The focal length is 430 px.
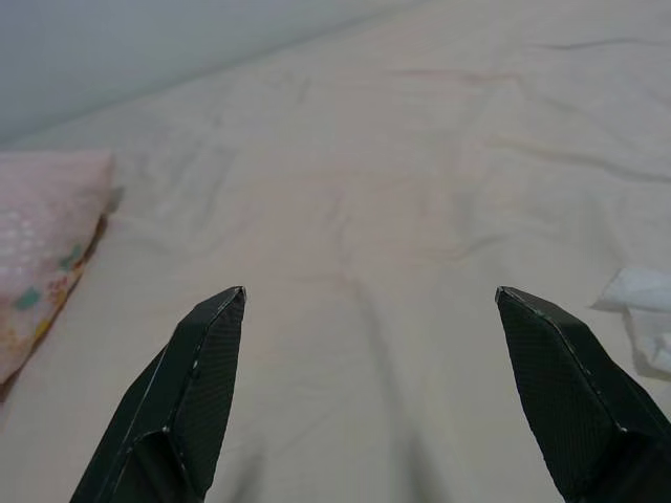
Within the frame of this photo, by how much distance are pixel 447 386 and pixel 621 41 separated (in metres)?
0.484

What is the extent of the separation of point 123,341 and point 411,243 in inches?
8.89

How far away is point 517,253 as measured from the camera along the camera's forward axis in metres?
0.286

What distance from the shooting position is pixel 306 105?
592mm

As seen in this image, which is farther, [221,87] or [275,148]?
[221,87]

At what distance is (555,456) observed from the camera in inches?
3.26

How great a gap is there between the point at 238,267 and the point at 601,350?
295 millimetres

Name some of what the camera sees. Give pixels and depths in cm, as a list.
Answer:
- crumpled white tissue [640,315]: 22.6 cm

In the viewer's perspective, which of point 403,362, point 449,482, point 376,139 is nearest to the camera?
point 449,482

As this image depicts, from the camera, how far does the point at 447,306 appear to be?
0.866 ft

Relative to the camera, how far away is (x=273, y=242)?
1.181 ft

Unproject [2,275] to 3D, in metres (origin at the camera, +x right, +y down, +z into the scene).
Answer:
(-0.275, 0.025, 0.347)

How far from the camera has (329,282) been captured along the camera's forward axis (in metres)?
0.306

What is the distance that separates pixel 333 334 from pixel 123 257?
24.4cm

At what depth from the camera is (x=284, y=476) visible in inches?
8.18

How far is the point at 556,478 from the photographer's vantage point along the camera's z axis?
0.270ft

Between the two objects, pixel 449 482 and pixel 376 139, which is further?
pixel 376 139

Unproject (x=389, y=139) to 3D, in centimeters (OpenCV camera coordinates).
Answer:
(5.7, -11.4, 46.1)
